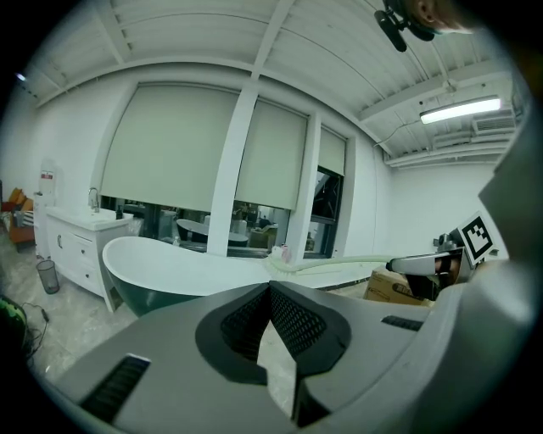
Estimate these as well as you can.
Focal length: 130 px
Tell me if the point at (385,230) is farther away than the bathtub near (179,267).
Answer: yes
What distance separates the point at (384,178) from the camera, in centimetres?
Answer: 205.1 centimetres
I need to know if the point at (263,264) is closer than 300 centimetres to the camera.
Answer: yes
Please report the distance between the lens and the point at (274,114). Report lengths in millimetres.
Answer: 1423 millimetres
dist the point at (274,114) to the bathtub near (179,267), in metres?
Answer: 2.085 metres
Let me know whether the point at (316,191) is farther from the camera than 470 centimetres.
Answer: no
